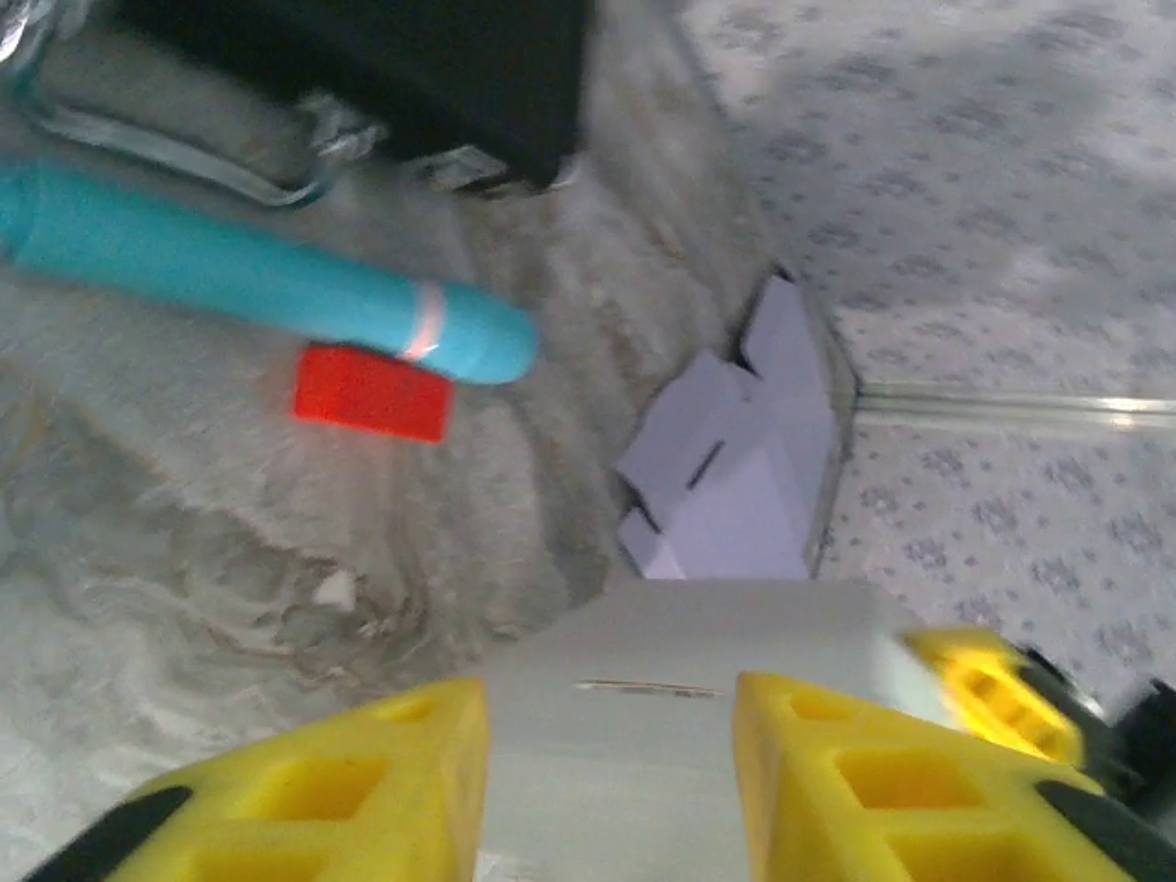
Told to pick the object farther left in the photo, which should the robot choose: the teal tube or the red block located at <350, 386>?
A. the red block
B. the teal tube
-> B. the teal tube
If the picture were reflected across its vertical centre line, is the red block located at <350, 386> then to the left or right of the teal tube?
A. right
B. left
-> B. left
